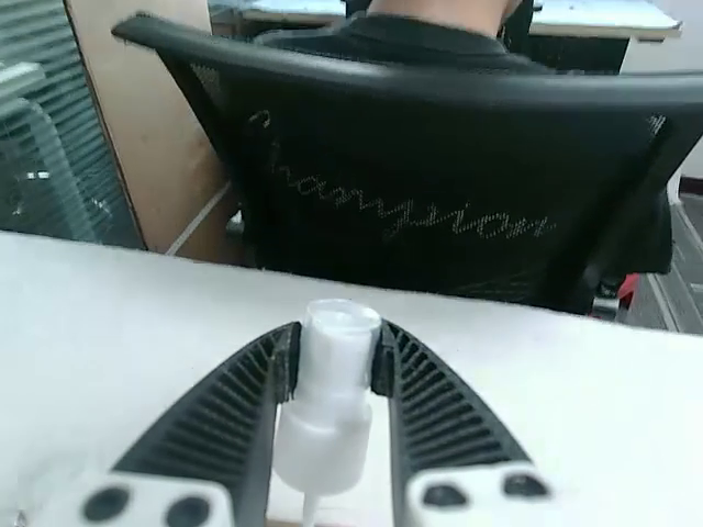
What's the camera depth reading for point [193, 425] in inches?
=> 3.6 inches
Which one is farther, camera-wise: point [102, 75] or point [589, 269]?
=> point [102, 75]
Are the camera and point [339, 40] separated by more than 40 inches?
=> no
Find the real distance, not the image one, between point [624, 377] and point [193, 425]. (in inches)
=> 12.3 inches
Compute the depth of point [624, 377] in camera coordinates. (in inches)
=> 12.9 inches
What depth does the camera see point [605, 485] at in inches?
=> 10.7 inches
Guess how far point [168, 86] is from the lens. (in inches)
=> 39.6 inches
